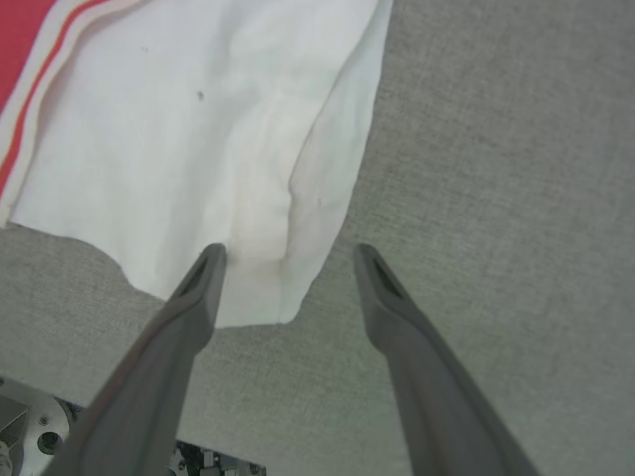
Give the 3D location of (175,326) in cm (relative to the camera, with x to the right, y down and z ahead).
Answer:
(-3.4, 2.1, 7.4)

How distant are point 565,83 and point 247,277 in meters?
0.144

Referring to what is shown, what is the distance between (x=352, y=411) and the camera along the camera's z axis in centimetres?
13.9

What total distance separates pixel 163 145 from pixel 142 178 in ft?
0.046

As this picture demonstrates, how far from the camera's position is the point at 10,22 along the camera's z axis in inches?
3.60

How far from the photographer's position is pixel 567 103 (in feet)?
0.431

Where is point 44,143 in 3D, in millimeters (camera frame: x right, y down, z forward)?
(-97, -34, 103)

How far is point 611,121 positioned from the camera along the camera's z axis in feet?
0.444

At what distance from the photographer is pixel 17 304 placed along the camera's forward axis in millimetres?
118

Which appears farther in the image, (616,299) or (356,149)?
(616,299)

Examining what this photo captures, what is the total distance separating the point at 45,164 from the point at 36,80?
0.028m

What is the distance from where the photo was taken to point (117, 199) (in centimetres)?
10.9

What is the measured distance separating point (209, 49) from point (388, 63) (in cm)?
6.4

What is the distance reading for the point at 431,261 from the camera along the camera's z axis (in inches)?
5.18

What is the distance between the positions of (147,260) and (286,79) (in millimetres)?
81

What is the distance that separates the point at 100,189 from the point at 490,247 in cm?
15.0

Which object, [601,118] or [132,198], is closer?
[132,198]

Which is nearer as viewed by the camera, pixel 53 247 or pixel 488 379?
pixel 53 247

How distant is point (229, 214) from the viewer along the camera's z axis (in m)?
0.113

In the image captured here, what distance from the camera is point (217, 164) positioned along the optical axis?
0.110 m

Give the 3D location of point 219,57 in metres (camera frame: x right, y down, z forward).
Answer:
(-0.032, -0.059, 0.102)
